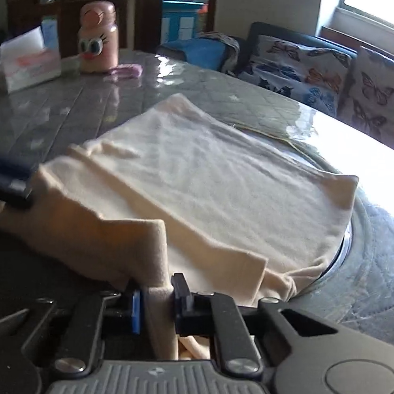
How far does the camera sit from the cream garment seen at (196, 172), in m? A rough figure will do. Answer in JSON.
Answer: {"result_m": 0.31}
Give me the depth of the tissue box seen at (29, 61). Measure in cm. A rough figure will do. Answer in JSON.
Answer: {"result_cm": 45}
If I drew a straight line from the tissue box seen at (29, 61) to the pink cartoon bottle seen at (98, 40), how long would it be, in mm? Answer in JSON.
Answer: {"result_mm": 143}
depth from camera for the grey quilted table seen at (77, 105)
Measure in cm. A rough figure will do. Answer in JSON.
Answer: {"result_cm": 42}
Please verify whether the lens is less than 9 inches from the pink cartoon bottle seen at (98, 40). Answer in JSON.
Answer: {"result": false}
